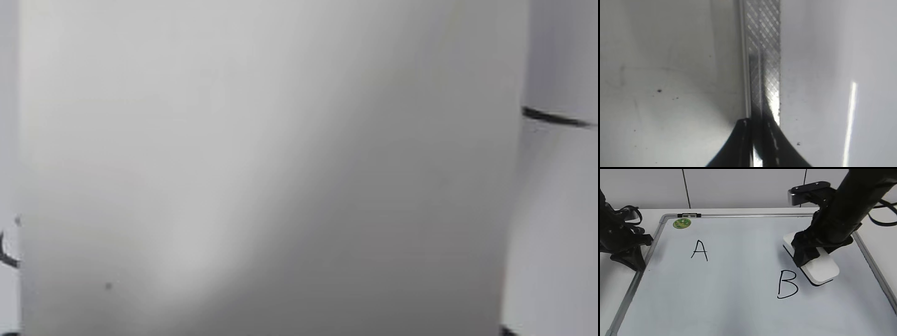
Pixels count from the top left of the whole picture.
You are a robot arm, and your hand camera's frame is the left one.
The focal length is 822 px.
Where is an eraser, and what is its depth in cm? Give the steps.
Pixel: (262, 222)
Edge pixels: (21, 263), (504, 263)
Size in the image = 504 - 21 = 483 px
Real size ≈ 6.0 cm
Depth = focal length · real size / size in the image = 822 · 6.0 / 483 = 10.2 cm
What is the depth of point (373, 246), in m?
0.101
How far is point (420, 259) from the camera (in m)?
0.102
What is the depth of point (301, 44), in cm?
9.9
